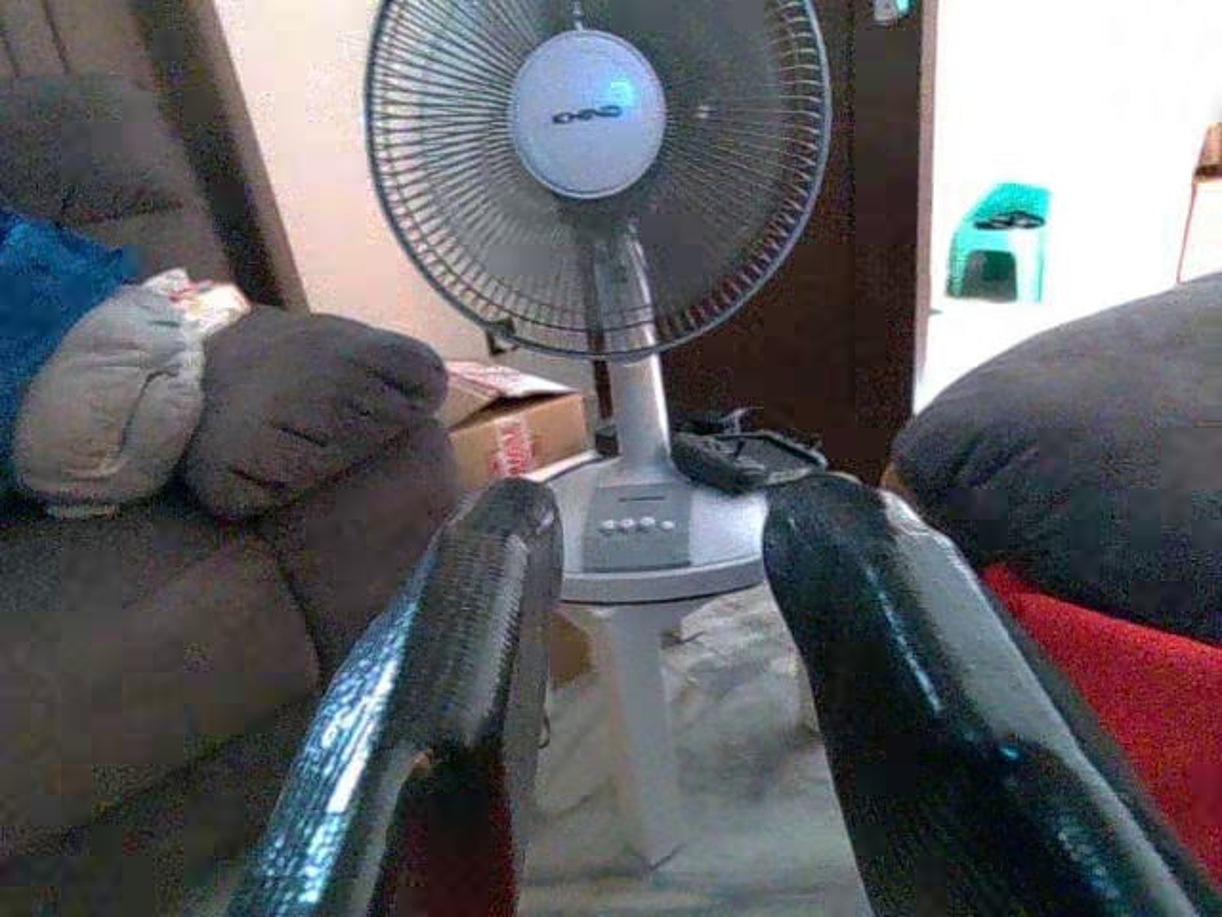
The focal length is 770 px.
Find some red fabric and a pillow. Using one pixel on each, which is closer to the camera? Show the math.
Red fabric: pixel (1152, 682), depth: about 36.1 cm
Pillow: pixel (294, 425), depth: about 77.6 cm
Comparison: 36.1 < 77.6
Closer: red fabric
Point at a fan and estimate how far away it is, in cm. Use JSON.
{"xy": [600, 167], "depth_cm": 53.5}
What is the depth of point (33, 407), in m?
0.746
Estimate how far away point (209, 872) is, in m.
0.834
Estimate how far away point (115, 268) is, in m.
0.838
